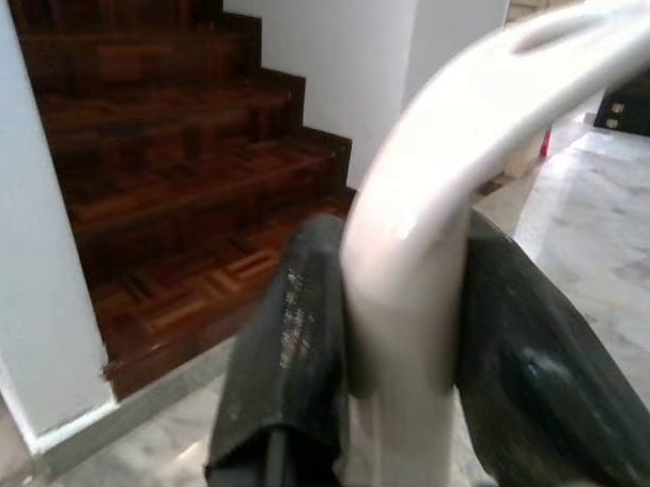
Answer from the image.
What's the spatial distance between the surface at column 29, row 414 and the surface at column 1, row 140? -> My estimate is 51.2 centimeters.
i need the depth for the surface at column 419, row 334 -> Looks like 6.7 centimeters.
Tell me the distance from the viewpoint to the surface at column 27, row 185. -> It's about 65.4 centimeters away.
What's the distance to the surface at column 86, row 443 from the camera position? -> About 89.7 centimeters.
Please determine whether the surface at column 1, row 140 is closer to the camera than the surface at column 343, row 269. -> No.
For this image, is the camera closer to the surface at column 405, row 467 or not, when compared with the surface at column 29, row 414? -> Yes.
